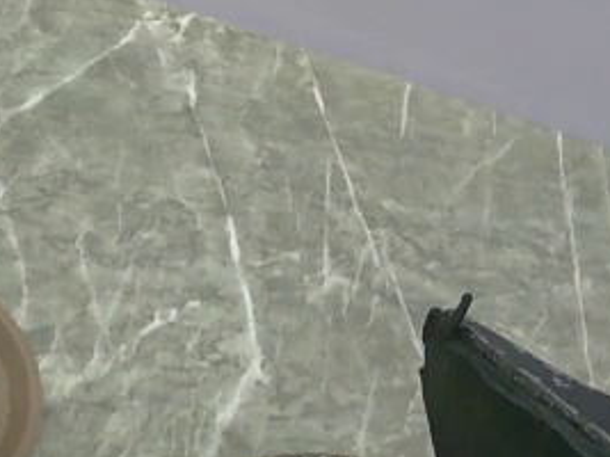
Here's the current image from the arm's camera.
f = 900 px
Question: 330 mm: is the point at (14,186) farther than that from the camera? Return JSON.
Answer: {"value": true}

Question: In three-dimensional space, how far apart are the point at (467,113) and the point at (14,186)? (in millimetres) Return JSON.
Answer: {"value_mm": 376}

Question: How much distance lies between the point at (494,174) and the point at (330,58), point to point? (in millimetres) Return JSON.
Answer: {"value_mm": 147}

Question: Which is nearer to the camera, would you say: the point at (515,327) or the point at (467,113)? Return JSON.
Answer: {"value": "point at (515,327)"}

Question: For the log: distance between the point at (51,26) and the point at (515,327)? (in millimetres) Return JSON.
Answer: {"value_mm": 342}

Question: Let me know whether the point at (494,174) is farther from the camera than 2000 mm. Return JSON.
Answer: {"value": false}

